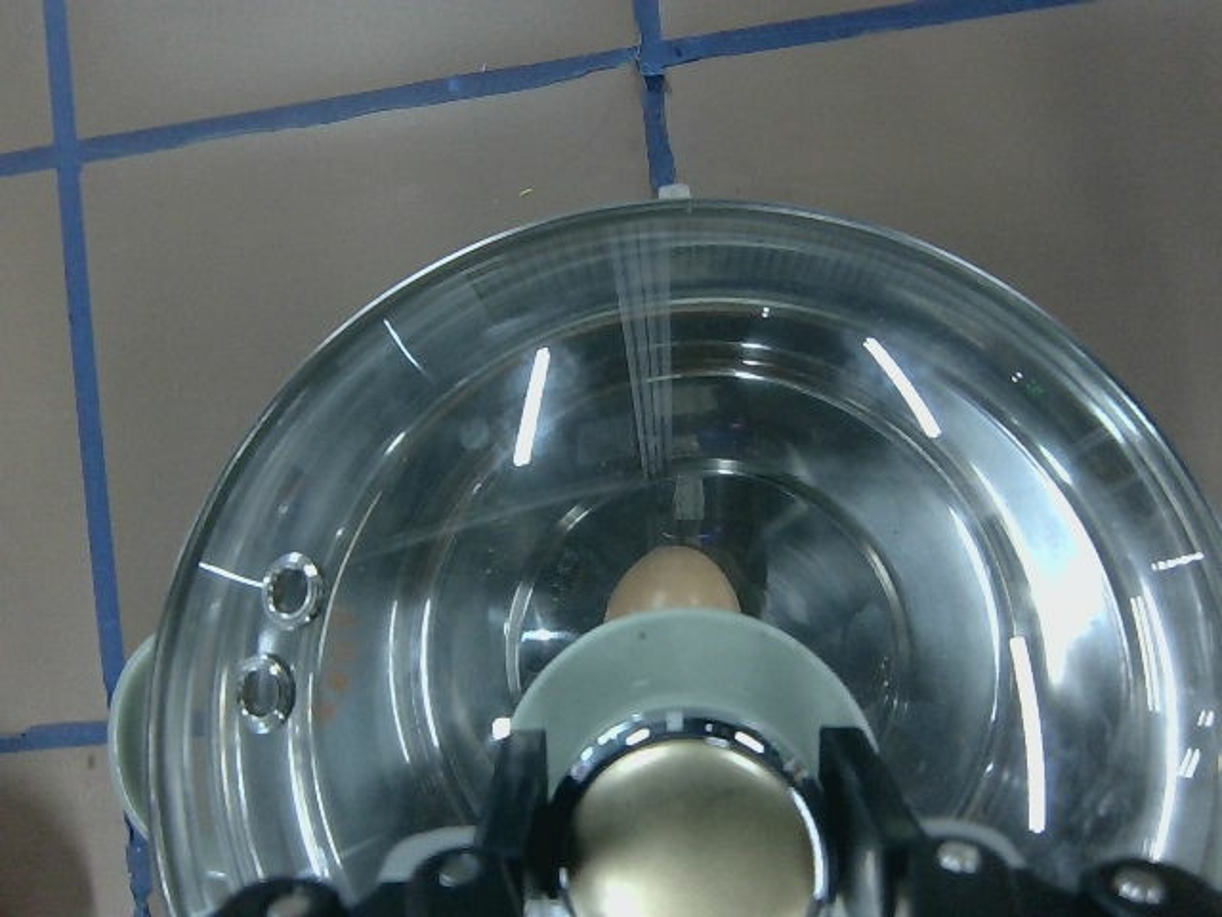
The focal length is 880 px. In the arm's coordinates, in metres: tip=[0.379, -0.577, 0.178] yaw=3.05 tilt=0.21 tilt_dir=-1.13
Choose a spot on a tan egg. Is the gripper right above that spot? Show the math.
Tan egg: pixel (673, 577)
Going straight down, the gripper lands at: (682, 784)
Offset right in the image ~ -0.006 m
Offset up in the image ~ 0.032 m
Image right, in the arm's axes = (cos(yaw), sin(yaw)) = (cos(3.05), sin(3.05)) = (-0.996, 0.091)
Image up, in the arm's axes = (-sin(yaw), cos(yaw)) = (-0.091, -0.996)
Move = offset right * image right + offset up * image up = -0.006 * (-0.996, 0.091) + 0.032 * (-0.091, -0.996) = (0.003, -0.032) m
New position = tip + move = (0.379, -0.577) + (0.003, -0.032) = (0.382, -0.609) m
Length of the move = sqrt(0.003**2 + (-0.032)**2) = 0.032 m
Lined up (within 0.02 m)? 0.032 >= 0.02, so no
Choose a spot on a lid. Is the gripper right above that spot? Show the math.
Lid: pixel (510, 367)
Going straight down, the gripper lands at: (682, 784)
Offset right in the image ~ -0.044 m
Offset up in the image ~ 0.088 m
Image right, in the arm's axes = (cos(yaw), sin(yaw)) = (cos(3.05), sin(3.05)) = (-0.996, 0.091)
Image up, in the arm's axes = (-sin(yaw), cos(yaw)) = (-0.091, -0.996)
Move = offset right * image right + offset up * image up = -0.044 * (-0.996, 0.091) + 0.088 * (-0.091, -0.996) = (0.036, -0.092) m
New position = tip + move = (0.379, -0.577) + (0.036, -0.092) = (0.415, -0.669) m
Length of the move = sqrt(0.036**2 + (-0.092)**2) = 0.099 m
Lined up (within 0.02 m)? 0.099 >= 0.02, so no
